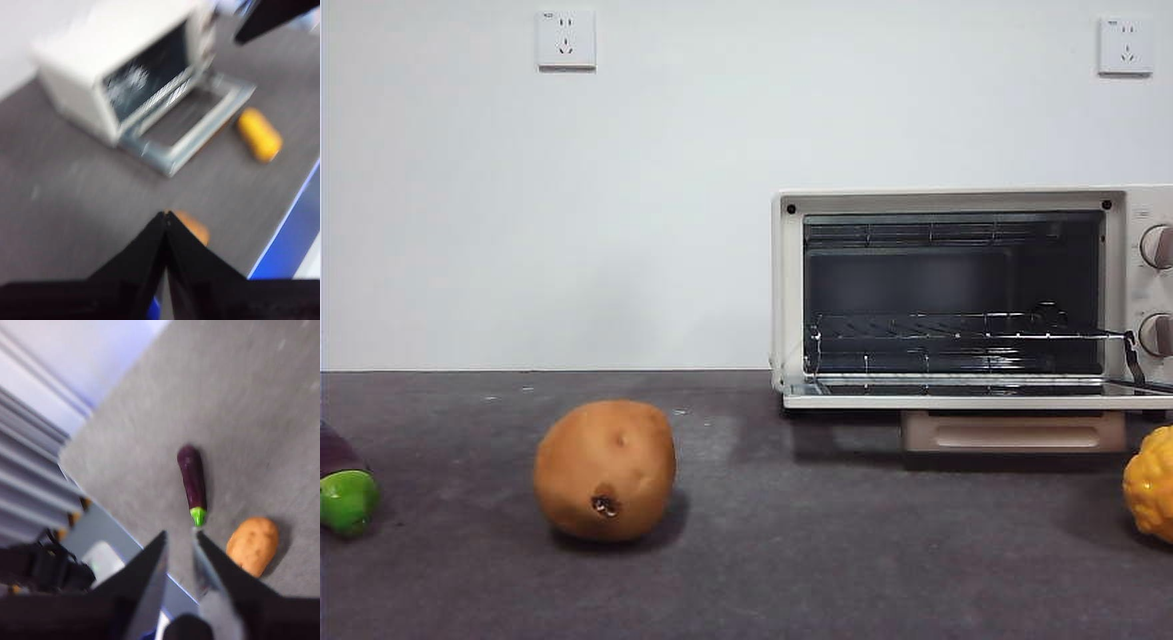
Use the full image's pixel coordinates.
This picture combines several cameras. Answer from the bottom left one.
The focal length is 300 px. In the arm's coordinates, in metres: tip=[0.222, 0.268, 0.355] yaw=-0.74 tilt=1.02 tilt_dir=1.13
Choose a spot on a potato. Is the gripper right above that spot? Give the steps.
Potato: at (253, 546)
Where the gripper would land: (296, 629)
Gap right in the picture ~ -0.029 m
Gap up in the picture ~ 0.095 m
Picture right, in the arm's axes = (cos(yaw), sin(yaw)) = (cos(-0.74), sin(-0.74)) = (0.738, -0.674)
Picture up, in the arm's axes = (-sin(yaw), cos(yaw)) = (0.674, 0.738)
Move = gap right * picture right + gap up * picture up = -0.029 * (0.738, -0.674) + 0.095 * (0.674, 0.738) = (0.043, 0.090) m
Target = tip + move = (0.222, 0.268) + (0.043, 0.090) = (0.265, 0.358) m
Distance to move = sqrt(0.043**2 + 0.090**2) = 0.100 m
Lined up (within 0.02 m)? 0.100 >= 0.02, so no
